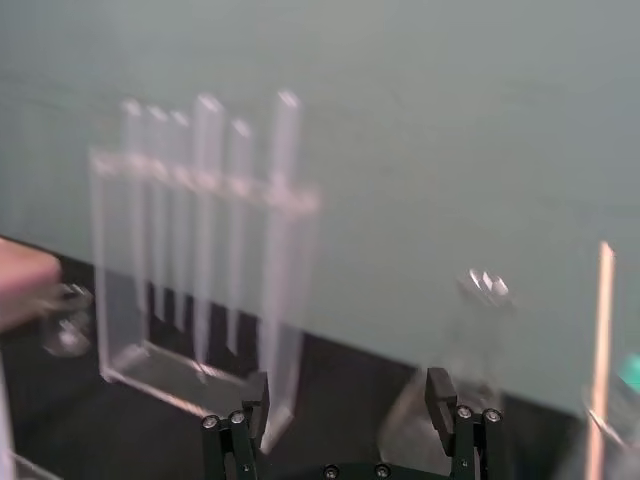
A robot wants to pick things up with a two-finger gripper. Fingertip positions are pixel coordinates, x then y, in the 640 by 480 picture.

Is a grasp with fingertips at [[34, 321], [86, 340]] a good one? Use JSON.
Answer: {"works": true}

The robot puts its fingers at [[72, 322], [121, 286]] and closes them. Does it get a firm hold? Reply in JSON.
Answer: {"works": false, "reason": "finger_hits_object"}

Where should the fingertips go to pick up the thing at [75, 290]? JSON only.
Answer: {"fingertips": [[29, 332], [105, 318]]}

